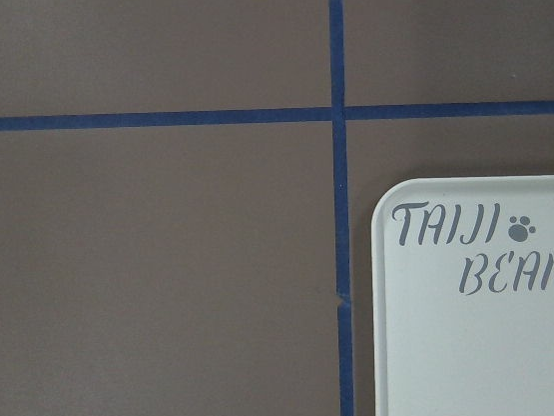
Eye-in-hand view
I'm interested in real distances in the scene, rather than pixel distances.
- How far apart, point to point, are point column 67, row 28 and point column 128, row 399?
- Going straight from point column 67, row 28 to point column 128, row 399 covers 27.5 centimetres.
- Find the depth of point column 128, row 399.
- The range from the camera to point column 128, row 399 is 34.8 centimetres.
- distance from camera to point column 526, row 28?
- By my estimate, point column 526, row 28 is 33.0 centimetres from the camera.
